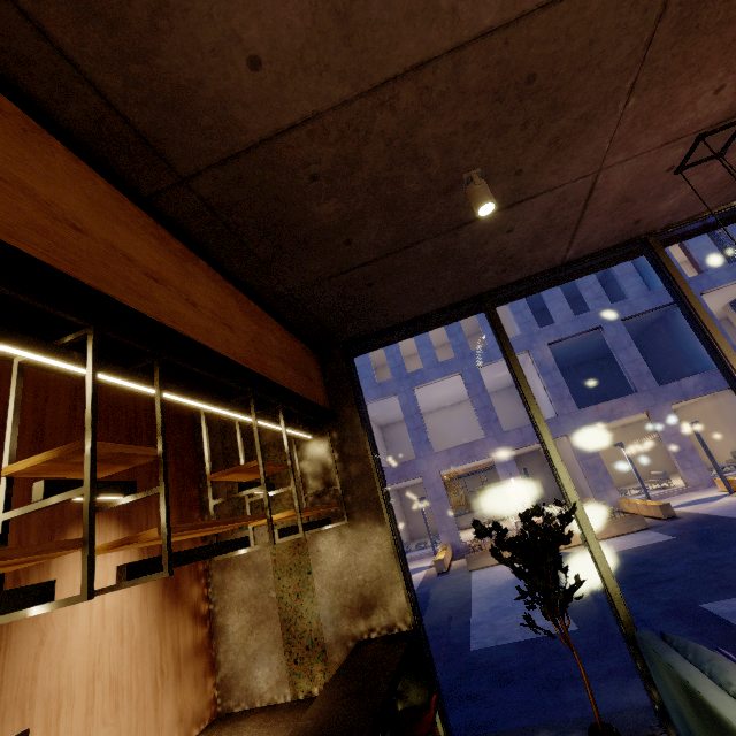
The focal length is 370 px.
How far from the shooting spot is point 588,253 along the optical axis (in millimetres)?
4500

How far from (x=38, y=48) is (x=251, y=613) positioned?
5.09 m

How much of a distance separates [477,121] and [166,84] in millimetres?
1881

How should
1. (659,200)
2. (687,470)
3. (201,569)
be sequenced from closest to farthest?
1. (659,200)
2. (201,569)
3. (687,470)

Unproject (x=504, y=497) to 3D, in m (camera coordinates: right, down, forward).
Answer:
(9.74, 9.25, 26.31)

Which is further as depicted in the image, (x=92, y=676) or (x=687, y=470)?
(x=687, y=470)

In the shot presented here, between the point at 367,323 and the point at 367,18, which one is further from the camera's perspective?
the point at 367,323

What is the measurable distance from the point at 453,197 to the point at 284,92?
157cm

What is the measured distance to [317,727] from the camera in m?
2.47

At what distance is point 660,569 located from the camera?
27.6 ft

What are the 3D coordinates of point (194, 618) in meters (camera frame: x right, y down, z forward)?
(-1.99, 2.88, 4.24)

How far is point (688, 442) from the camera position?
17.8 metres

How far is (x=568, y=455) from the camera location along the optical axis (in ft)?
67.3

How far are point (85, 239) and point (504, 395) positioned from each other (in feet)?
95.8

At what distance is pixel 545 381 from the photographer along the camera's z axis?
2030cm

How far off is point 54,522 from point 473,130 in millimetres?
4595

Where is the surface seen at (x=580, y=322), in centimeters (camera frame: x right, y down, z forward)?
(1195, -256, 2072)

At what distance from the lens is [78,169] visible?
199cm

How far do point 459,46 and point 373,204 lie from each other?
1.10 m

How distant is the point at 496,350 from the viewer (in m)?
21.5

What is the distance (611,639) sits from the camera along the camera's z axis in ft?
19.5

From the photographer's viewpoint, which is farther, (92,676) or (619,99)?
(92,676)

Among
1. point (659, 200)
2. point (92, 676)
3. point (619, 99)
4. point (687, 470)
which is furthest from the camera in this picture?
point (687, 470)
